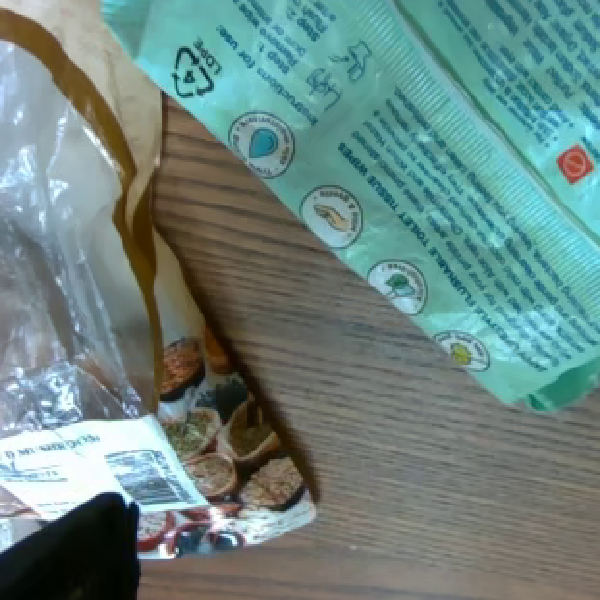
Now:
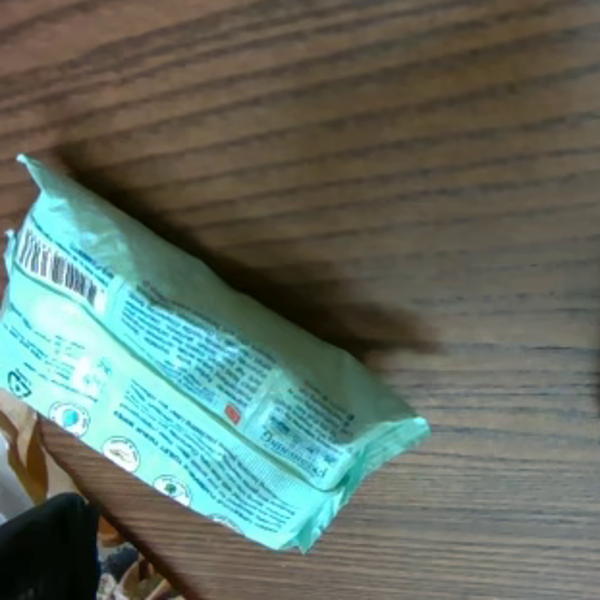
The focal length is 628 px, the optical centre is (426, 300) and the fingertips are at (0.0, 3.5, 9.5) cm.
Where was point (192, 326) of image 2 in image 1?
out of view
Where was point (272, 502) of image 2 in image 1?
[572, 321]
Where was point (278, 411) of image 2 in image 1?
out of view
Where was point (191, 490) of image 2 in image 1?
[432, 290]
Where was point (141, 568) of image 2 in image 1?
[250, 411]
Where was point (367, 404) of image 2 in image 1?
out of view
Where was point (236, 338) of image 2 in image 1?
out of view
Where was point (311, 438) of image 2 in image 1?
out of view
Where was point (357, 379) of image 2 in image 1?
out of view
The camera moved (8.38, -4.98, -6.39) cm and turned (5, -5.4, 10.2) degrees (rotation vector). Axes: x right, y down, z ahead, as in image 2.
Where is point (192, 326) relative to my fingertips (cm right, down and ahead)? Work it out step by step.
In image 1: out of view, so can't triangulate
Depth: about 16.0 cm
Right of the camera = (x - centre x) * depth / focal length = (192 - 426) * 16.0 / 628 = -6.0 cm
Down from the camera = (y - centre y) * depth / focal length = (326 - 300) * 16.0 / 628 = 0.7 cm
From the fingertips = (right, down, depth) - fingertips = (-6.0, 0.7, 16.0) - (0.0, 3.5, 9.5) = (-6.0, -2.8, 6.5) cm
Between the fingers? no
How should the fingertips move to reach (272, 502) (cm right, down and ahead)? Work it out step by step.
In image 1: (572, 321)
Lens distortion: small
Without the rotation = (572, 321) rotated by (-5, 5.4, -10.2) degrees = (643, 345)
Shift in x = 643 - 272 = 371 px
Pixels from centre = 643 - 426 = 217 px
Depth = (focal length * move right - pixels from centre * move ahead) / shift = (628 * 8.38 - 217 * (-6.39)) / 371 = (5262.64 - (-1386.63)) / 371 = 6649.27 / 371 = 17.9 cm
Right of the camera = (x - centre x) * depth / focal length = (272 - 426) * 17.9 / 628 = -4.4 cm
Down from the camera = (y - centre y) * depth / focal length = (502 - 300) * 17.9 / 628 = 5.8 cm
From the fingertips = (right, down, depth) - fingertips = (-4.4, 5.8, 17.9) - (0.0, 3.5, 9.5) = (-4.4, 2.3, 8.4) cm
Between the fingers? no
